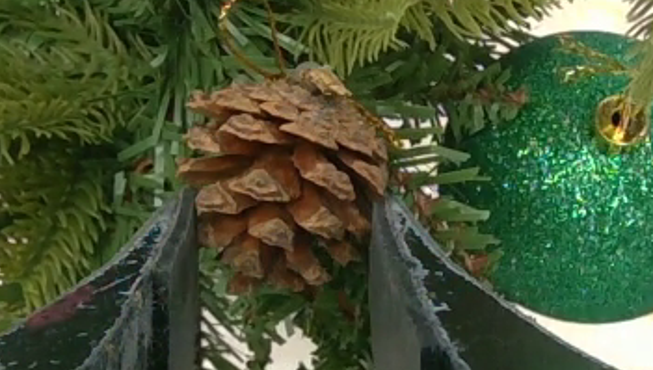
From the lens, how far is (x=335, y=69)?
15.7 centimetres

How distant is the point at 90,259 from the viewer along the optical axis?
0.574 ft

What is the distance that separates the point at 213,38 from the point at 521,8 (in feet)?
0.213

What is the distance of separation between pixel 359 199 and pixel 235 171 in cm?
2.1

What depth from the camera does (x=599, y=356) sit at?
515 millimetres

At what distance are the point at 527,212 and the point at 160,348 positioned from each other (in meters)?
0.126

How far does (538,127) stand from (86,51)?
11.2 cm

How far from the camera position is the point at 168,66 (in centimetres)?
18.6

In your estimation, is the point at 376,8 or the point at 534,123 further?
the point at 534,123

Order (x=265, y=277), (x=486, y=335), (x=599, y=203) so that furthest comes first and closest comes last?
(x=599, y=203) > (x=265, y=277) > (x=486, y=335)

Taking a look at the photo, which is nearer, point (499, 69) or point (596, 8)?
point (499, 69)

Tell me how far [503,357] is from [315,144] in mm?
58

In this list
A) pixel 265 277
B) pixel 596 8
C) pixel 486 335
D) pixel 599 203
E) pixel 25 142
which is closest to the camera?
pixel 486 335

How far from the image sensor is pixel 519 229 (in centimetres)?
19.3

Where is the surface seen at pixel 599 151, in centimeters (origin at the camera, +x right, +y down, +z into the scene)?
(6.2, -0.8, 18.3)

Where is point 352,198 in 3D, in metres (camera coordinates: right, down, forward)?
(0.004, 0.002, 0.132)

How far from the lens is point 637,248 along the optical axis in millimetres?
190

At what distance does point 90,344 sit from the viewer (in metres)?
0.083

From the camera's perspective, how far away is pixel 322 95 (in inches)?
5.41

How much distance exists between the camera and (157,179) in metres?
0.187

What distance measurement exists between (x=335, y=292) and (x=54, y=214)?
0.201 feet

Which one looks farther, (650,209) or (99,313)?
(650,209)

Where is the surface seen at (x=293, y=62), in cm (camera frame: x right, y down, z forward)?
(-0.7, -2.8, 17.8)
